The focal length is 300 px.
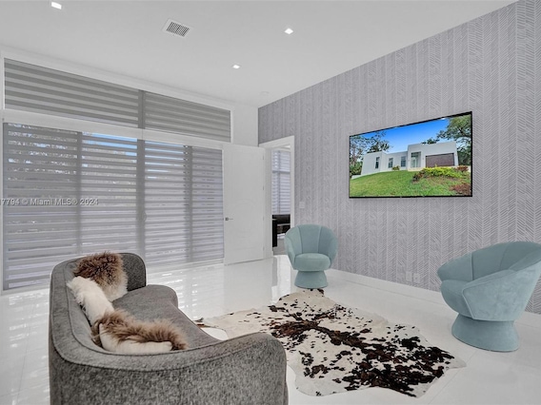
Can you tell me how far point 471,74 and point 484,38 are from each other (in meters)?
0.35

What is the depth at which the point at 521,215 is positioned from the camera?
2.80 metres

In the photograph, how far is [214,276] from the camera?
15.4ft

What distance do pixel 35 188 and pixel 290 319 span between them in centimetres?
363

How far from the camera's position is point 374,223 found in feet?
13.2

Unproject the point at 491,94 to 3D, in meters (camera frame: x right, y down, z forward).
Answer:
(2.25, -1.10, 2.99)

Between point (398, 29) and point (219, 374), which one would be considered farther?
point (398, 29)

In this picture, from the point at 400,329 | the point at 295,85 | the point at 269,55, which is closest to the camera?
the point at 400,329

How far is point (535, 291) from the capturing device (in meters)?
2.74

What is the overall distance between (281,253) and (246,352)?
5.88m

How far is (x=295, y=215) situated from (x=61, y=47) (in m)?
3.97

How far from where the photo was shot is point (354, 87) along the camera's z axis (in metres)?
4.28

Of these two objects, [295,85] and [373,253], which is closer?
[373,253]

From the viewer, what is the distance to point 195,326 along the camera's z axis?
180cm

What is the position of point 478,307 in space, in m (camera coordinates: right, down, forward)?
(1.58, 0.80, 2.23)

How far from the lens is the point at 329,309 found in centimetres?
317

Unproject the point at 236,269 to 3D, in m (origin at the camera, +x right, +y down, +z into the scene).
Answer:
(-0.56, 1.14, 5.13)

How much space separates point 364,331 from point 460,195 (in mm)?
1796

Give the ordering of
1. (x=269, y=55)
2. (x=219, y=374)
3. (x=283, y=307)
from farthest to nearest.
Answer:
(x=269, y=55) → (x=283, y=307) → (x=219, y=374)

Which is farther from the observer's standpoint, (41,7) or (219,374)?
(41,7)

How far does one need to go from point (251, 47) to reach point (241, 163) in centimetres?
233

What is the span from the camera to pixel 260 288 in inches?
158

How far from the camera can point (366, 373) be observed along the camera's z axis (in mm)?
1975
